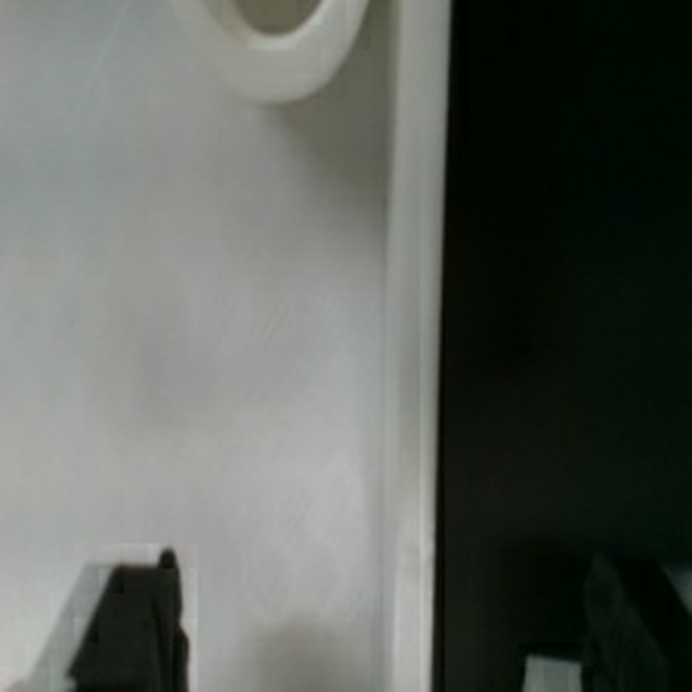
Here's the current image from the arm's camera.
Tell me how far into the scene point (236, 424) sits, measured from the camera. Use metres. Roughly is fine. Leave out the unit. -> 0.11
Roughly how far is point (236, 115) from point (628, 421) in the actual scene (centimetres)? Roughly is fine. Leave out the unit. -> 10
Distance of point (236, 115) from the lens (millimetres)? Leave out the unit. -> 104
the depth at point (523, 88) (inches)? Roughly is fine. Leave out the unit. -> 4
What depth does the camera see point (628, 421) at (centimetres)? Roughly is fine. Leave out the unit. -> 11
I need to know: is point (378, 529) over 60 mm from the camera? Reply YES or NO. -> YES.
